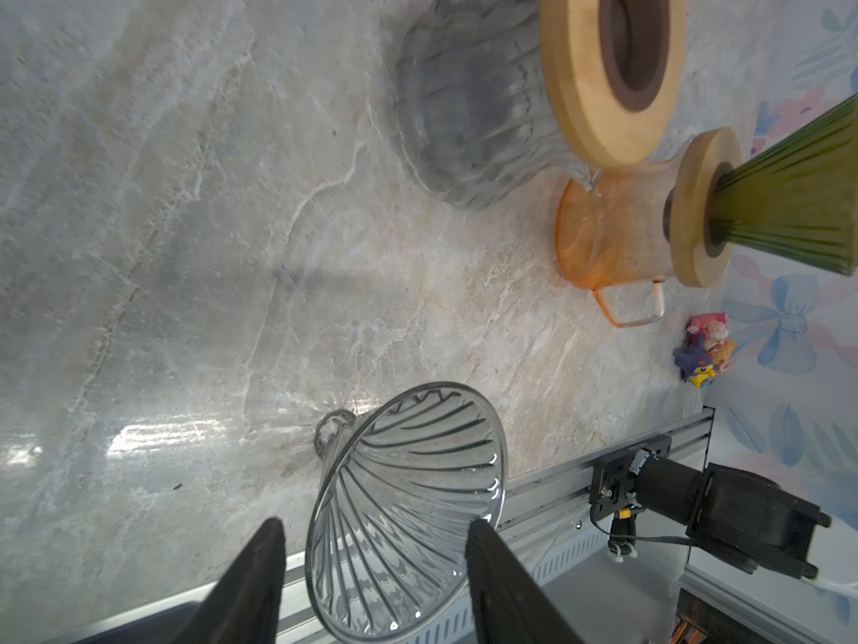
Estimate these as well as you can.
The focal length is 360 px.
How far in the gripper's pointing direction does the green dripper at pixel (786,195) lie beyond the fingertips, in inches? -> Roughly 5.9 inches.
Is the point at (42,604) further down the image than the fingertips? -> Yes.
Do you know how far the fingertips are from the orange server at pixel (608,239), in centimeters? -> approx 28.3 centimeters
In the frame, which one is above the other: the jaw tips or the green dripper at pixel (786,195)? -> In the frame, the green dripper at pixel (786,195) is above the jaw tips.
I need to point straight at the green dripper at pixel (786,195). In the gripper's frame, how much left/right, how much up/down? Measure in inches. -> The sideways and vertical offset from the gripper's axis to the green dripper at pixel (786,195) is 9.2 inches to the right and 2.4 inches up.
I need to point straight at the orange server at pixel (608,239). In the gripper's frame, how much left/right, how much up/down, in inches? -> The in-plane displacement from the gripper axis to the orange server at pixel (608,239) amounts to 7.2 inches to the right and 0.8 inches up.
